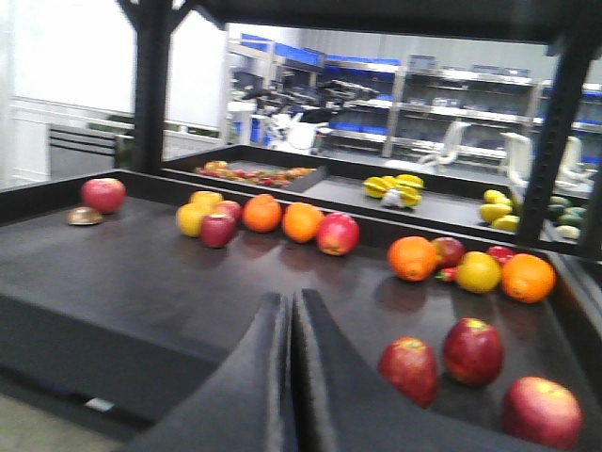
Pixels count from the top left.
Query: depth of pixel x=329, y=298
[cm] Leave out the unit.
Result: 83
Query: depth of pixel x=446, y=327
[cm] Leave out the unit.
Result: 77
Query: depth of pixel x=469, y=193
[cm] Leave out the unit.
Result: 180
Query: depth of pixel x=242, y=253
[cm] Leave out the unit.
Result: 99
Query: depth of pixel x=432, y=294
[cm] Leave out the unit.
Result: 90
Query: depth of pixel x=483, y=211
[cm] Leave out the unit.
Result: 145
